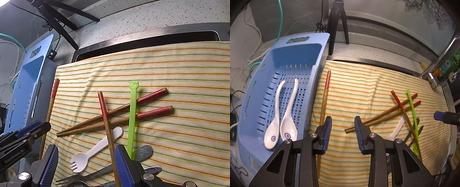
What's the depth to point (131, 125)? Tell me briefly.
17.8 centimetres or so.

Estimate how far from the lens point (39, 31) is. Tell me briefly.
About 47.6 centimetres from the camera.

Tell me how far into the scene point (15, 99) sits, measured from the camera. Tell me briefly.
Its depth is about 38.7 centimetres.

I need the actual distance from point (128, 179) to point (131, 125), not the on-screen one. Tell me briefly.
Roughly 10.4 centimetres in a straight line.

